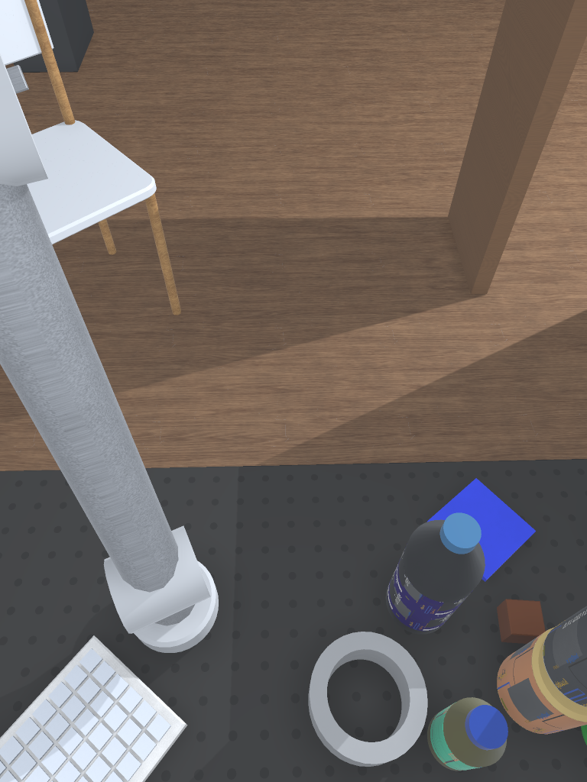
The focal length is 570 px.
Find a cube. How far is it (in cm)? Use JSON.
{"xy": [520, 621], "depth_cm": 57.1}
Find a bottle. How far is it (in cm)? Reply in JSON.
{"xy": [436, 573], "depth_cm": 47.9}
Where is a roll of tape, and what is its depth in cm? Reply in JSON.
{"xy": [406, 685], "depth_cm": 53.3}
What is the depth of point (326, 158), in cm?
228.4
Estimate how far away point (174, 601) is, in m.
0.504
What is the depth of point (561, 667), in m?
0.447
